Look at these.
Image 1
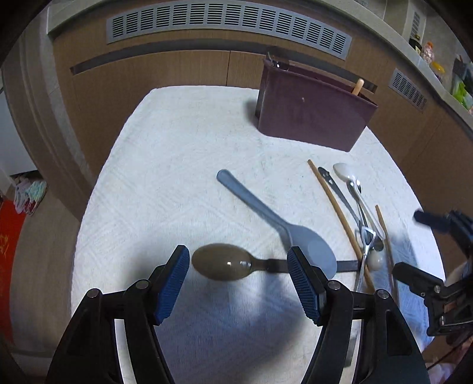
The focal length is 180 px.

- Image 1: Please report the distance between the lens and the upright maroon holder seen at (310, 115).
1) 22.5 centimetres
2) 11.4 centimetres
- 1)
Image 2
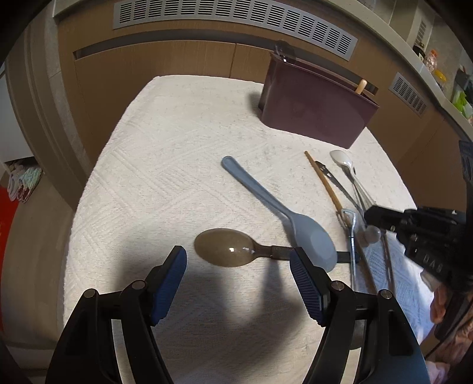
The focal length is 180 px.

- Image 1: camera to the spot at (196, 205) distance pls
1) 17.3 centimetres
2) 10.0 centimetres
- 1)
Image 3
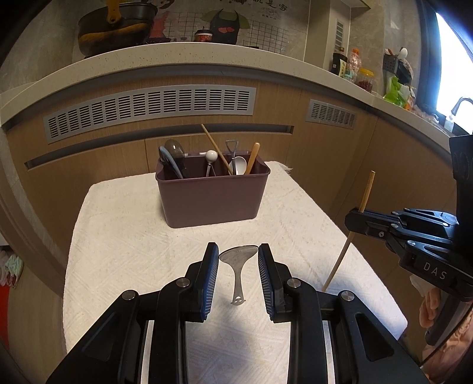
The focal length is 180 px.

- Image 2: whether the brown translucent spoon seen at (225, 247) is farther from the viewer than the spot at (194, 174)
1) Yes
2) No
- 2)
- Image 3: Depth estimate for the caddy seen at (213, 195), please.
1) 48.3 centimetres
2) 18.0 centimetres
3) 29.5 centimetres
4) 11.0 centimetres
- 3)
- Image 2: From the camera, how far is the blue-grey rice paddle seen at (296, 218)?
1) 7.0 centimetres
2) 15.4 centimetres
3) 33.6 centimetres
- 2)
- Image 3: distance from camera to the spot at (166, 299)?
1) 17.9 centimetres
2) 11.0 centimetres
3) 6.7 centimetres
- 3)
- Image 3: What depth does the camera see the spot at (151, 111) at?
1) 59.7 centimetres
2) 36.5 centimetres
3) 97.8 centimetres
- 2)
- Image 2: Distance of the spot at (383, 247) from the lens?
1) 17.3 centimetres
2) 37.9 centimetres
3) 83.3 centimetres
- 1)
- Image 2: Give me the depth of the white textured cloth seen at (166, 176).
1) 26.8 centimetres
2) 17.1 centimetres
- 2)
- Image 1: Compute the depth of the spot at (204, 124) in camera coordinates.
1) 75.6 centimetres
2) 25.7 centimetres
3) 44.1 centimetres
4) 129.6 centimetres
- 2)
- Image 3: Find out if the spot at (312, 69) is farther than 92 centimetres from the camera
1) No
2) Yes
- 1)
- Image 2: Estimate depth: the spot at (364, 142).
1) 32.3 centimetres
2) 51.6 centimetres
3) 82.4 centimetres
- 1)
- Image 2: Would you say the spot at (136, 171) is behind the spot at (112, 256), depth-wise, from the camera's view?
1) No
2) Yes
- 2)
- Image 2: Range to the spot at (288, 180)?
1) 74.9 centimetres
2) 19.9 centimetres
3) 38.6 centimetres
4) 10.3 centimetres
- 2)
